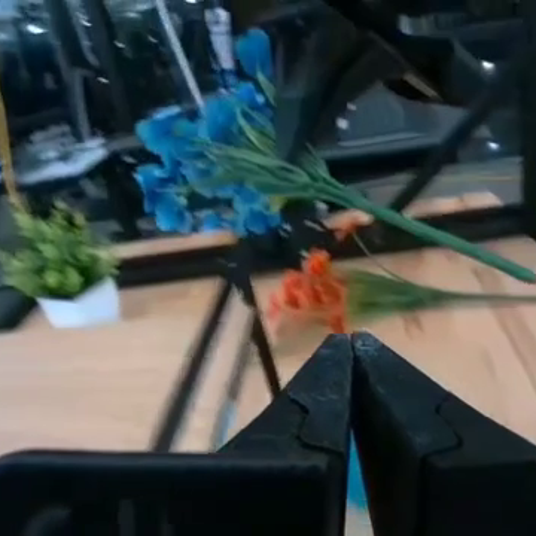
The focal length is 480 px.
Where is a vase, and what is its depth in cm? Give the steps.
Position in the image: (84, 311)
Endpoints: (47, 318), (118, 297)
Span in the image = √((118 - 47)² + (318 - 297)²) = 74 px
Actual span ≈ 8.7 cm
Depth = focal length · actual span / span in the image = 480 · 8.7 / 74 = 56.4 cm
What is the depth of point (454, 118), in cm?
100.7
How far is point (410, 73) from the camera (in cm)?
26.0
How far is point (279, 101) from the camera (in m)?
0.259
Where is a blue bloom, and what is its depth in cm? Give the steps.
Position in the image: (252, 43)
Endpoints: (251, 30), (256, 78)
Span in the image = √((256 - 251)² + (78 - 30)²) = 48 px
Actual span ≈ 2.6 cm
Depth = focal length · actual span / span in the image = 480 · 2.6 / 48 = 26.0 cm
